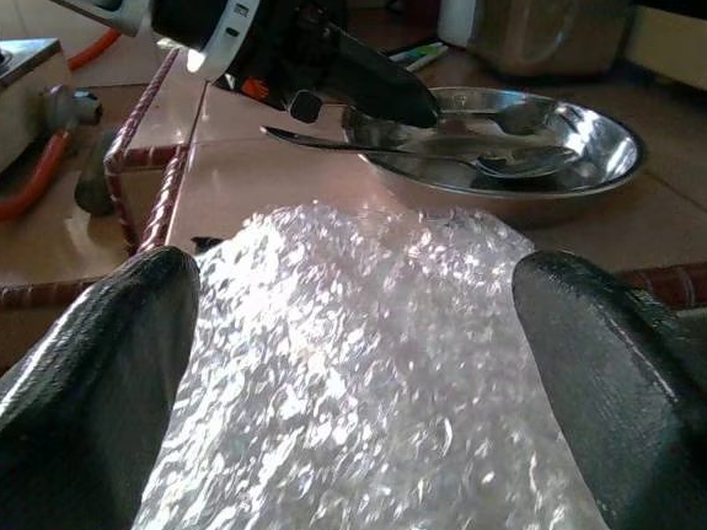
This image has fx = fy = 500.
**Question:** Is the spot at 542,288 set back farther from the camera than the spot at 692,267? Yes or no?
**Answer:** No.

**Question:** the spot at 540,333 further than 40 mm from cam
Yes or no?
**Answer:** Yes.

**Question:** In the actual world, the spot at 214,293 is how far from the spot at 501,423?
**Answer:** Approximately 108 mm.

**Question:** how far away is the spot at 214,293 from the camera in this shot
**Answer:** Approximately 179 mm.

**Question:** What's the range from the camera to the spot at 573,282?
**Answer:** Approximately 81 mm.

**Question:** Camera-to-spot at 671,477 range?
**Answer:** Approximately 60 mm.

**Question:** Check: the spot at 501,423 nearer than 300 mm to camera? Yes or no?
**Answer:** Yes.

